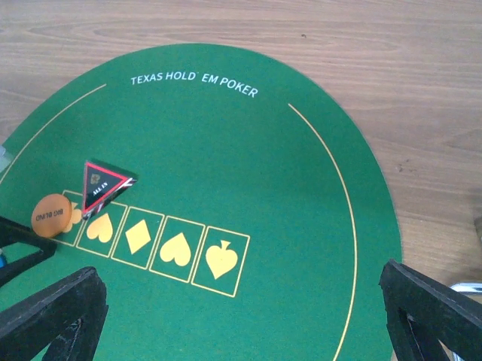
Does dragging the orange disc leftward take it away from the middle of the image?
Yes

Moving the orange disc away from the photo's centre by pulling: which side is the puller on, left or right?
Left

